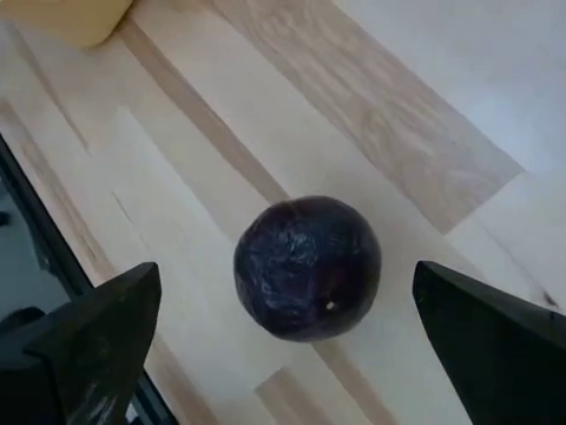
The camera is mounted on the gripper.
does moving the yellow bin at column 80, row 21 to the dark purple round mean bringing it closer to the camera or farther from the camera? Closer
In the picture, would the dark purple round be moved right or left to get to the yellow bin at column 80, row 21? Left
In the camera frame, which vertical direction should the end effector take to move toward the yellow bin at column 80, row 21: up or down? Up
